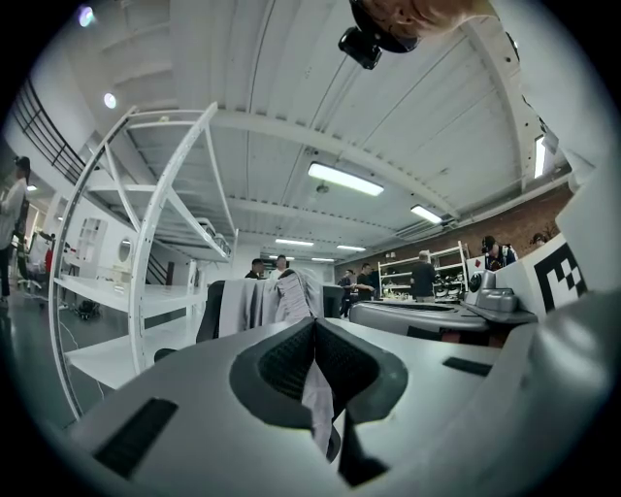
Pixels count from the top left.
The spot at pixel (188, 225) or the spot at pixel (227, 199), farther from camera? the spot at pixel (227, 199)
Distance of the spot at pixel (390, 193) from the lens? Round it. 2.7 m
How much greater is the camera distance to the spot at pixel (339, 165) than to the spot at pixel (334, 129)? Round it. 0.6 m
Between the spot at pixel (271, 118) and the spot at pixel (390, 193), what's the distance? Round it. 2.5 m
How distant is the spot at pixel (334, 129) from the spot at pixel (387, 217)? Round it. 2.9 m
What's the z-distance of the spot at pixel (271, 118) from the camera? Round it. 1.3 m
I need to know: is the spot at pixel (387, 217) over 2 m from the camera? Reply YES or NO. YES
Judging from the image, how far is the spot at pixel (188, 225) from the spot at pixel (339, 165)? Round it. 2.1 m
